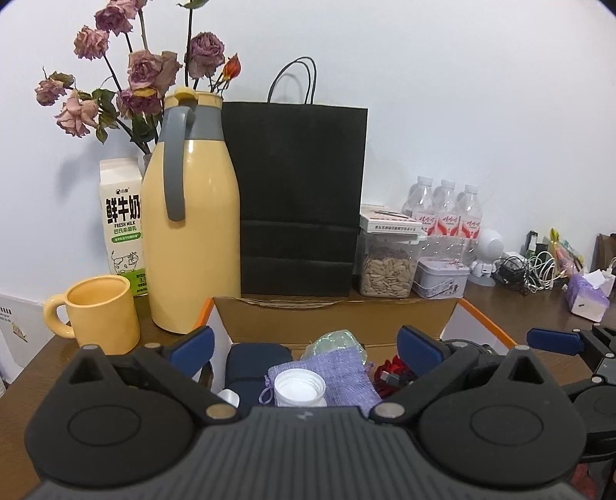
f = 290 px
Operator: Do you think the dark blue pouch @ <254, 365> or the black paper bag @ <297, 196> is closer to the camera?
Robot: the dark blue pouch
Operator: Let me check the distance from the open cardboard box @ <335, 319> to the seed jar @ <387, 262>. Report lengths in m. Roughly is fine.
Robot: 0.19 m
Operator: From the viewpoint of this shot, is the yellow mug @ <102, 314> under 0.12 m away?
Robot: no
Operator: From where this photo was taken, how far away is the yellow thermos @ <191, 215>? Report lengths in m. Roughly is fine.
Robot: 0.31 m
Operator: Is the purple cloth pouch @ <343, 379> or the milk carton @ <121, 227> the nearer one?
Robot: the purple cloth pouch
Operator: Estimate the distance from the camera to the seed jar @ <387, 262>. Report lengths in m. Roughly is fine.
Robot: 0.49 m
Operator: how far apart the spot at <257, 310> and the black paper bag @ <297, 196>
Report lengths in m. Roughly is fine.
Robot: 0.21 m
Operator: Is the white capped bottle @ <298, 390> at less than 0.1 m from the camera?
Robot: no
